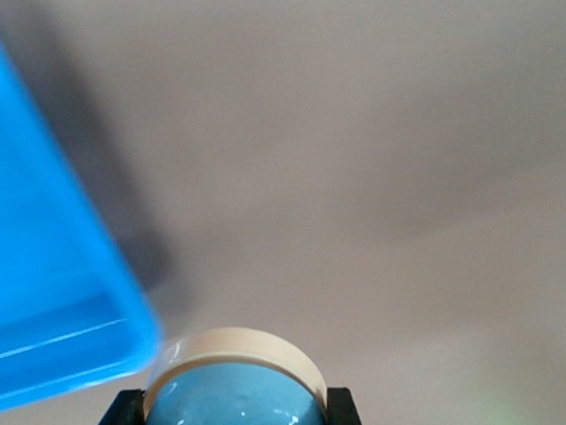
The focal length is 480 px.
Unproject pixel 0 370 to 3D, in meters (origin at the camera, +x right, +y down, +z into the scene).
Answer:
(-0.198, 0.111, 0.324)

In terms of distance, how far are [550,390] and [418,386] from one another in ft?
0.381

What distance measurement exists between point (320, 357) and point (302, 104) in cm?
19.4

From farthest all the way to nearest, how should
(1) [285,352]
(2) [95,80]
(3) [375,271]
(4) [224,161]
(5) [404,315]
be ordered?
1. (5) [404,315]
2. (3) [375,271]
3. (4) [224,161]
4. (2) [95,80]
5. (1) [285,352]

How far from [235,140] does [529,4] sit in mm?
167

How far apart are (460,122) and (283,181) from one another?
107 mm

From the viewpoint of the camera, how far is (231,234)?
303 mm

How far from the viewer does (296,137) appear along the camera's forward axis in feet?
0.907

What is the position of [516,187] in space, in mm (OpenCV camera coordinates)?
(145, -15, 305)

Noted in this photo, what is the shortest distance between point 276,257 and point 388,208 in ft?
0.255

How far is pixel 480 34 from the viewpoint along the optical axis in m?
0.259

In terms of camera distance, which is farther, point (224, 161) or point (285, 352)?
point (224, 161)

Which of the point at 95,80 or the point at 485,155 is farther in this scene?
the point at 485,155

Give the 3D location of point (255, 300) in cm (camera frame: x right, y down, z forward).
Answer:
(-1.9, 6.1, 33.0)

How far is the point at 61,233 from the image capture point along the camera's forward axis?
289 mm

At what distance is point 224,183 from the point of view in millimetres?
286

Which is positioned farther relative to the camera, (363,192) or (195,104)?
(363,192)

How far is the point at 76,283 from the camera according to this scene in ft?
1.009

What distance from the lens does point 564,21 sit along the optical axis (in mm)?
260

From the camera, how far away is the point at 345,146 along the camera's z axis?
282 millimetres

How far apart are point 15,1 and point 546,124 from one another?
0.292 m

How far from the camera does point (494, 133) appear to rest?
287 millimetres

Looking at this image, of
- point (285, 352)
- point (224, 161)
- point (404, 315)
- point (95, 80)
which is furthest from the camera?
point (404, 315)
